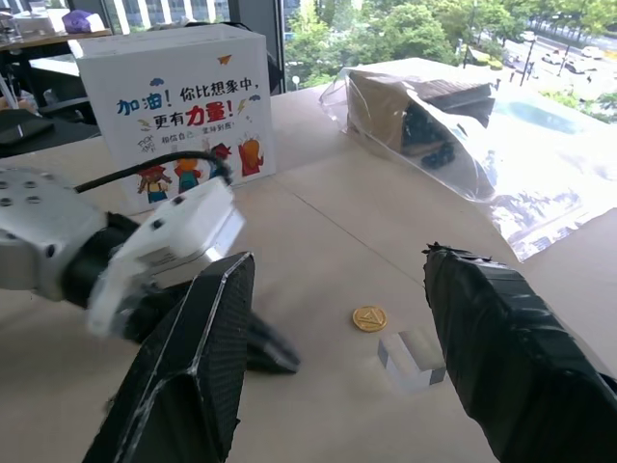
[request] Between the spot at (96, 291) and the spot at (444, 135), which is at greater depth? Answer in a sentence.
[reply] Out of the spot at (96, 291) and the spot at (444, 135), the one further from the camera is the spot at (444, 135).
[request] Quick one: depth of the spot at (520, 129)? Answer in a sentence.
[reply] The spot at (520, 129) sits 0.423m from the camera.
[request] Is the spot at (338, 150) set back farther from the camera than the spot at (91, 54)?
[reply] yep
